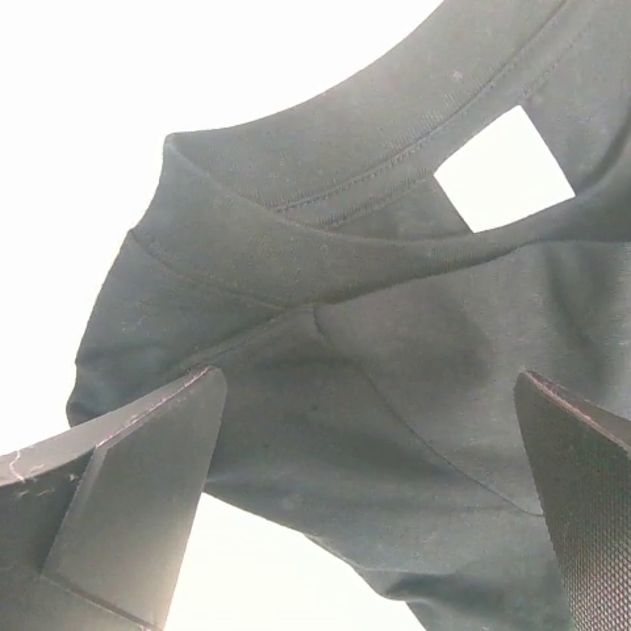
Operator: To grab the black t-shirt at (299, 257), do I steer left or right?
1: right 2: left
Robot: 2: left
Operator: How far ahead of the fingertips, along the gripper's axis, is the black t-shirt?
Robot: 24 millimetres
